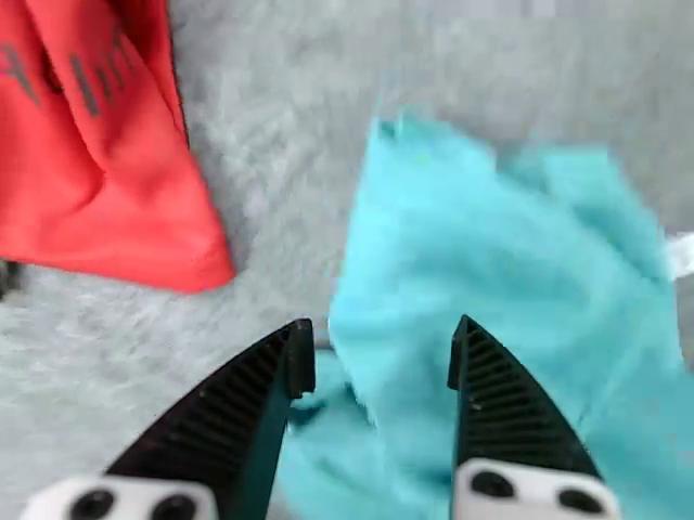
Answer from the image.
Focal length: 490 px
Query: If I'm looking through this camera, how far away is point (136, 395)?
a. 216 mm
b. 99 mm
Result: a
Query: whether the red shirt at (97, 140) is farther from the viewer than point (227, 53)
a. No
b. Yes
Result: a
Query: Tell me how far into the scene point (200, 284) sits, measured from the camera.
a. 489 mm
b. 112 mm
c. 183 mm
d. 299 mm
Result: c
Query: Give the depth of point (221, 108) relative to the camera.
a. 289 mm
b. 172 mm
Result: b
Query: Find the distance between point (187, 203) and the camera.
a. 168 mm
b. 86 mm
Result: a
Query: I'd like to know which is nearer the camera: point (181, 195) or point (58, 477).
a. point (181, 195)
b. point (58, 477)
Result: a
